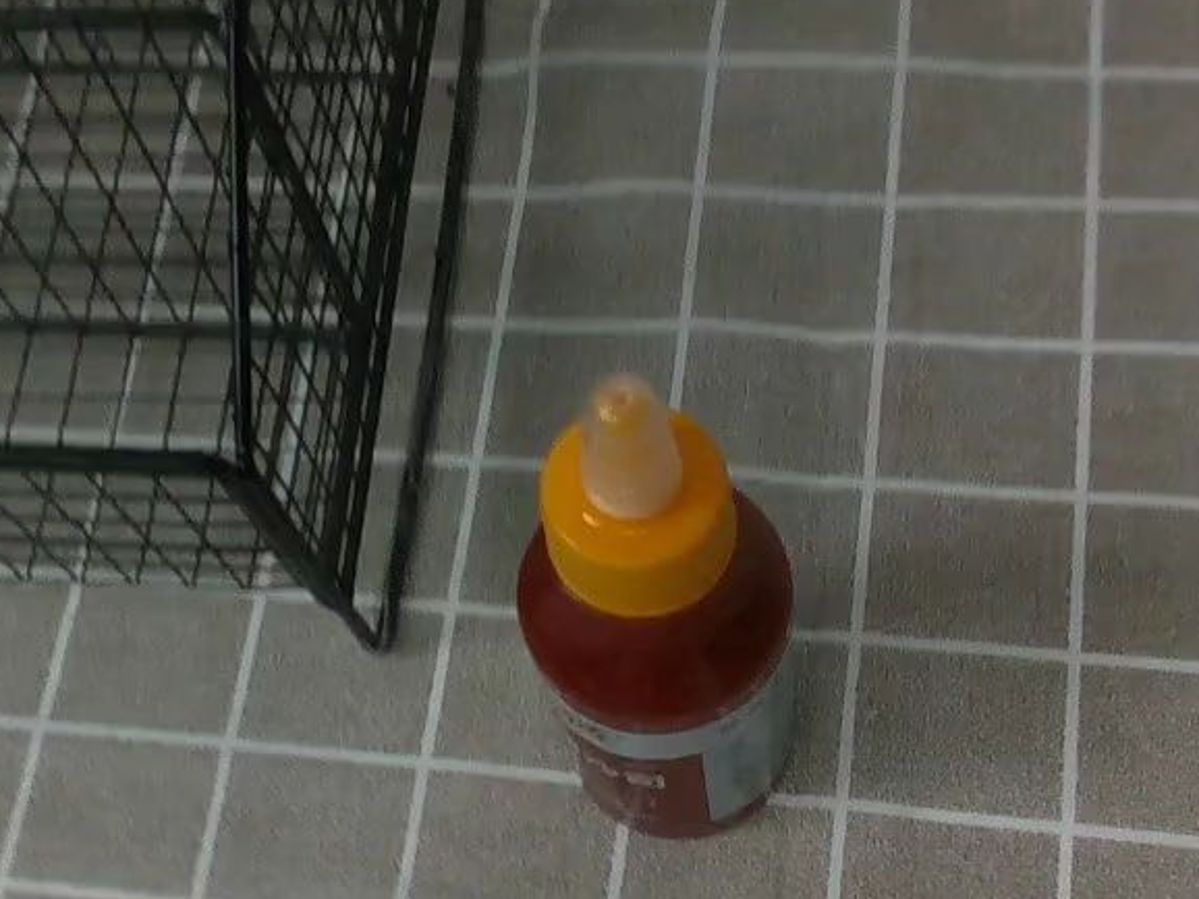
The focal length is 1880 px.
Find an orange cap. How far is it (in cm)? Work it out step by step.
Location: (639, 497)
Endpoints: (555, 446), (720, 575)
Size in pixels = √((720 − 555)² + (575 − 446)²) = 209 px
True size ≈ 3.4 cm
Distance = focal length × true size / size in pixels = 1880 × 3.4 / 209 = 30.6 cm
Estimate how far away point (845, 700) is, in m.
0.435
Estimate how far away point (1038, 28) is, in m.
0.492
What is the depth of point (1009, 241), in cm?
47.1
